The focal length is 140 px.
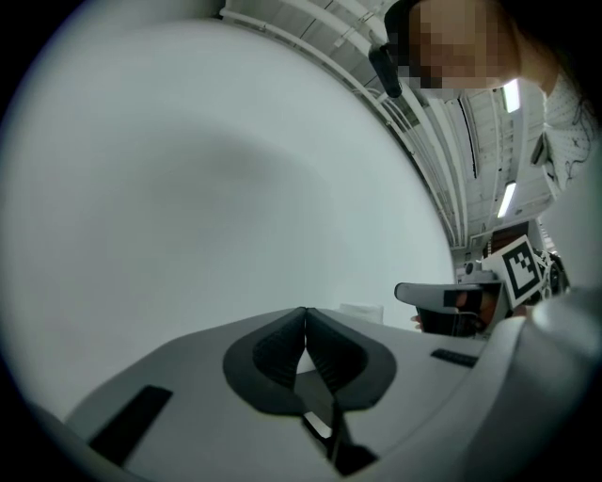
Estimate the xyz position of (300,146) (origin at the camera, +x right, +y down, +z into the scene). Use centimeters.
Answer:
(-0.3, -17.2, 23.3)

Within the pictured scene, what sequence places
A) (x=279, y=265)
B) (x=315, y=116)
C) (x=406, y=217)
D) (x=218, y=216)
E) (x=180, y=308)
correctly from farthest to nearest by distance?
(x=406, y=217)
(x=315, y=116)
(x=279, y=265)
(x=218, y=216)
(x=180, y=308)

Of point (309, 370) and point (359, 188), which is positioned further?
point (359, 188)

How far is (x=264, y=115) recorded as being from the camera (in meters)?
0.204

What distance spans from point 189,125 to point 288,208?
18.4 centimetres

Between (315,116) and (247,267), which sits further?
(315,116)

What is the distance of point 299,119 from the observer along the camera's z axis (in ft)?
0.836

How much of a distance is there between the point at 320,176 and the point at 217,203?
0.585 ft

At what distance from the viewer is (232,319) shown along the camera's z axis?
0.125 metres

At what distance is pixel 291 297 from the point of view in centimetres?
16.5

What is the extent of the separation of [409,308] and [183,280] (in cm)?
54.3

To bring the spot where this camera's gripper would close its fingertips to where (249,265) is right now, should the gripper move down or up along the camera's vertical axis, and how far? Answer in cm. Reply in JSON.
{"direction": "up", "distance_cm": 2.6}

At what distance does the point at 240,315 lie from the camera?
0.130 metres

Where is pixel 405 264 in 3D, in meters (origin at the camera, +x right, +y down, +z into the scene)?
(0.330, 0.077, 0.391)

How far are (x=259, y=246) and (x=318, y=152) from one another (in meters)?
0.225

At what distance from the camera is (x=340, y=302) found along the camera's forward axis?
20.5 centimetres

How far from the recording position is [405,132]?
35.27 inches

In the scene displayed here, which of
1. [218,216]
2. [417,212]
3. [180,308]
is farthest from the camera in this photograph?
[417,212]

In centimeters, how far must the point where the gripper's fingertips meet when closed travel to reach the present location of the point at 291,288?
6.2

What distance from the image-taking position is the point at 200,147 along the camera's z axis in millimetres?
137

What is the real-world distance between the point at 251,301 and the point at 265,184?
0.474 ft

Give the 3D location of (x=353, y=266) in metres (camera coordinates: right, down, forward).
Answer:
(0.089, 0.047, 0.238)

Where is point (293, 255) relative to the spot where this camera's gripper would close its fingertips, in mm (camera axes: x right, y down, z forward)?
(-19, -33, 70)

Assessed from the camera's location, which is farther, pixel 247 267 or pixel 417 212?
pixel 417 212

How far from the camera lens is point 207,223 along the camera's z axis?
0.430 feet

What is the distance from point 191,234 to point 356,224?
26.7 centimetres

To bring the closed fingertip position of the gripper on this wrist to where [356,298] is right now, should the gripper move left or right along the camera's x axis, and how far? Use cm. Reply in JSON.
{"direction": "right", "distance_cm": 8.5}
